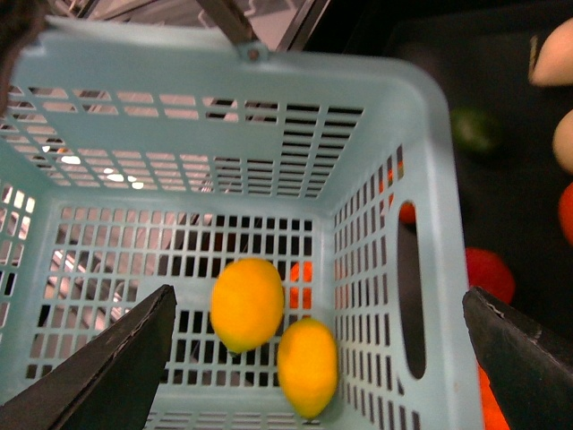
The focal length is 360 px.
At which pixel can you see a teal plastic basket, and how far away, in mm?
(358,81), 213 mm

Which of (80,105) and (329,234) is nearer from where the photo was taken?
(80,105)

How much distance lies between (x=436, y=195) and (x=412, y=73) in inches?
3.11

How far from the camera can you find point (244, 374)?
1.136 ft

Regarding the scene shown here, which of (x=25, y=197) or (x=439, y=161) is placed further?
(x=25, y=197)

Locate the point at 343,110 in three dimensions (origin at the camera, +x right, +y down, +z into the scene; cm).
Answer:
(4.3, -8.2, 26.8)

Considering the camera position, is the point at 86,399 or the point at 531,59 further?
the point at 531,59

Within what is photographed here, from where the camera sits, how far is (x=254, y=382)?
1.125ft

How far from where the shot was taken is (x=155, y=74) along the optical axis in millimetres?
212

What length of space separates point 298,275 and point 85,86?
0.25 meters

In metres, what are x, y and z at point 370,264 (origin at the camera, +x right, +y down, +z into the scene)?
(0.065, 0.036, 0.279)

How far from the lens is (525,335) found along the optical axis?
3.01 inches

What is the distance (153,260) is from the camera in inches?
14.61

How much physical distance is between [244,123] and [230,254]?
0.16m

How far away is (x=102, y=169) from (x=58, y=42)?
154mm

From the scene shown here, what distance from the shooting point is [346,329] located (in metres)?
0.32

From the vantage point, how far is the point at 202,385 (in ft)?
1.13

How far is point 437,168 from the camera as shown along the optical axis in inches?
7.91
